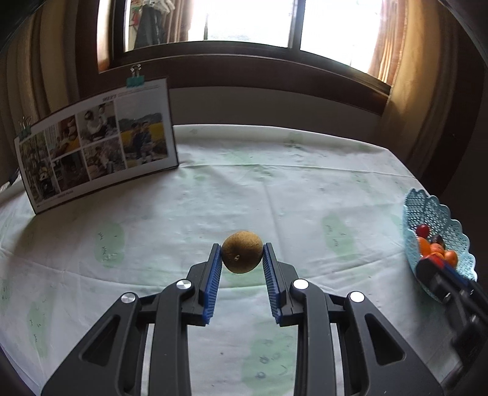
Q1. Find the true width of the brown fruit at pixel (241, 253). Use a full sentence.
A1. To grasp the brown fruit at pixel (241, 253), the gripper must open about 0.026 m.

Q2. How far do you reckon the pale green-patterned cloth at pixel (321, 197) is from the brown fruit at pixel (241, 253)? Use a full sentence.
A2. The 3D distance between the pale green-patterned cloth at pixel (321, 197) and the brown fruit at pixel (241, 253) comes to 0.187 m.

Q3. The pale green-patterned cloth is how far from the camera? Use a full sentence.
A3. Relative to the camera, the pale green-patterned cloth sits at a depth of 0.253 m.

